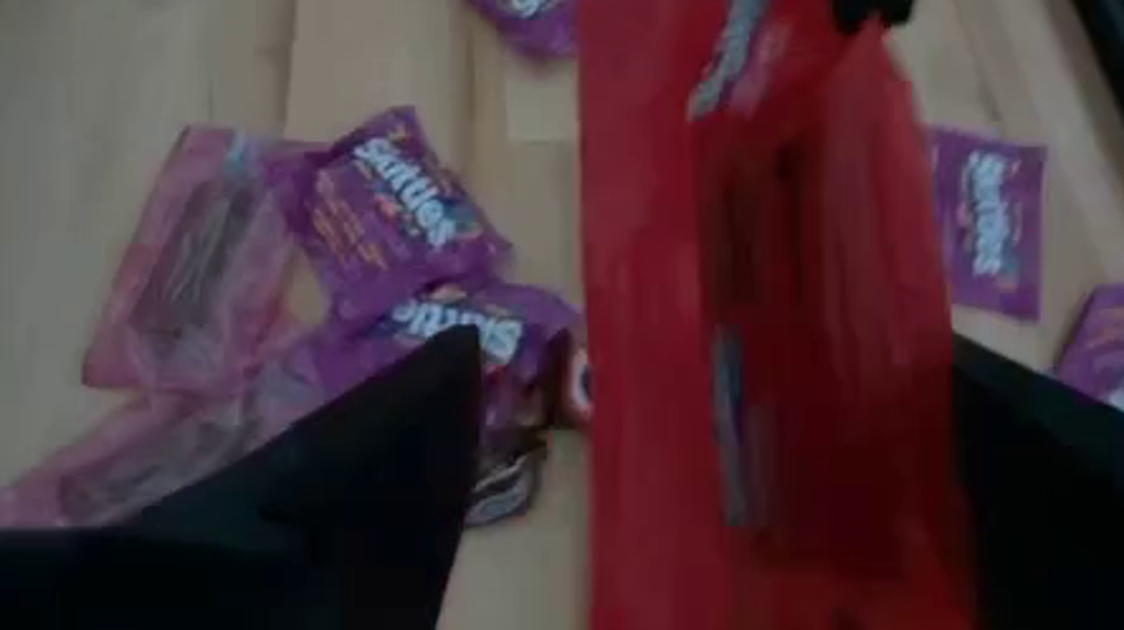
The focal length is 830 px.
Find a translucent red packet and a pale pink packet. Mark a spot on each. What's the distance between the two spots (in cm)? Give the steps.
Translucent red packet: pixel (780, 555), depth ≈ 10.3 cm
Pale pink packet: pixel (196, 292), depth ≈ 30.5 cm
Gap across the image ≈ 17.2 cm
Depth gap = 30.5 - 10.3 = 20.2 cm
Total distance = √(gap across the image² + depth gap²) = √(17.2² + 20.2²) = 26.5 cm
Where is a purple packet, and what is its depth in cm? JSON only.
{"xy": [988, 170], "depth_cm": 36.4}
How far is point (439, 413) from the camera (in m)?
0.085
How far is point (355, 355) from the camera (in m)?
0.294
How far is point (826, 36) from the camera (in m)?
0.108
